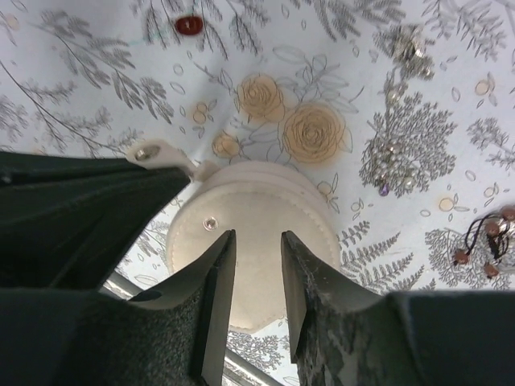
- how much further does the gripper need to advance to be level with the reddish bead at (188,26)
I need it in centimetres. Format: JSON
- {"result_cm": 11.6}
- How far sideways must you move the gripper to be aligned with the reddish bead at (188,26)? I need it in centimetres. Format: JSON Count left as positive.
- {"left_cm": 4.3}
